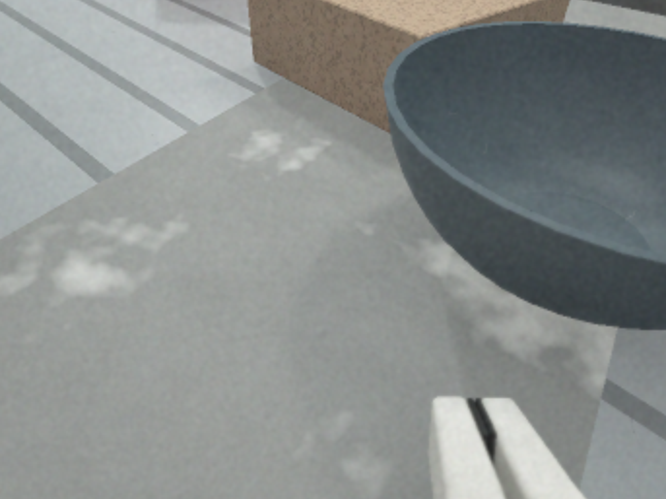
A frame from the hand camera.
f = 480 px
<question>How far back from the lens is the box at (377, 14)? Roughly is fine.</question>
<answer>233 mm</answer>
<question>depth of the bowl at (649, 175)
Roughly is fine.</question>
<answer>202 mm</answer>
<question>Work out how far the surface at (620, 51) is from the camera's viewpoint. Roughly is fine.</question>
<answer>206 mm</answer>
<question>the surface at (437, 197) further than 70 mm from cam</question>
<answer>yes</answer>
<question>Along the viewing direction, how far away is the surface at (414, 272)? Roughly is fine.</question>
<answer>174 mm</answer>
<question>From where this photo was taken, how far away is the surface at (505, 356)? Roughly is fine.</question>
<answer>146 mm</answer>
